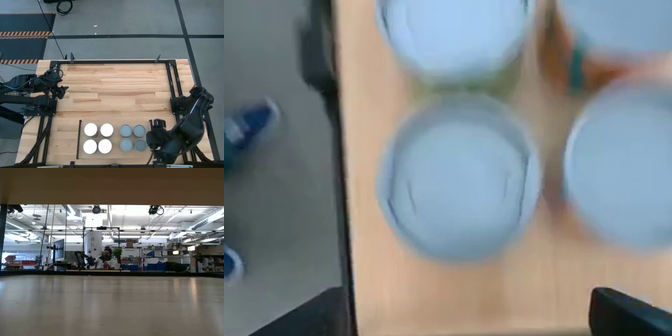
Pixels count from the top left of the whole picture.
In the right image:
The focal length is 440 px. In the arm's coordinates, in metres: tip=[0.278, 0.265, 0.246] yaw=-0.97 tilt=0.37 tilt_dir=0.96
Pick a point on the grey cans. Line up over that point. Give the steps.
Grey cans: at (458, 175)
Where the gripper would land: (487, 260)
Offset right in the picture ≈ -0.011 m
Offset up in the picture ≈ 0.038 m
Picture right, in the arm's axes = (cos(yaw), sin(yaw)) = (cos(-0.97), sin(-0.97)) = (0.565, -0.825)
Picture up, in the arm's axes = (-sin(yaw), cos(yaw)) = (0.825, 0.565)
Move = offset right × picture right + offset up × picture up = -0.011 × (0.565, -0.825) + 0.038 × (0.825, 0.565) = (0.025, 0.031) m
Target = tip + move = (0.278, 0.265) + (0.025, 0.031) = (0.303, 0.296) m
Distance to move = √(0.025² + 0.031²) = 0.040 m
Lined up before moving (within 0.02 m)? 0.040 ≥ 0.02, so no
